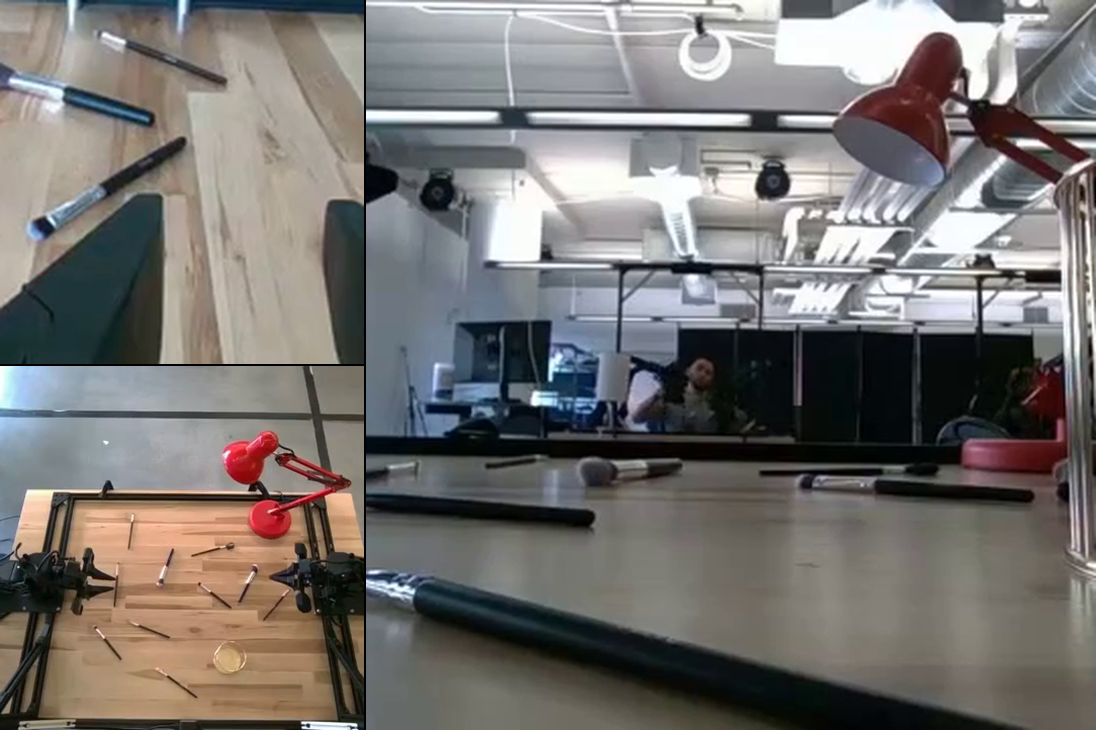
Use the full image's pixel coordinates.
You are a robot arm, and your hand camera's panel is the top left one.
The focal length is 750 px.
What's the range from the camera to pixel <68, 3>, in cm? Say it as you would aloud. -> Seventy-two centimetres
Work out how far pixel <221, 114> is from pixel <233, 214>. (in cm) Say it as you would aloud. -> Thirteen centimetres
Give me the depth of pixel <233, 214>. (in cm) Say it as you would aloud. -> Forty-three centimetres
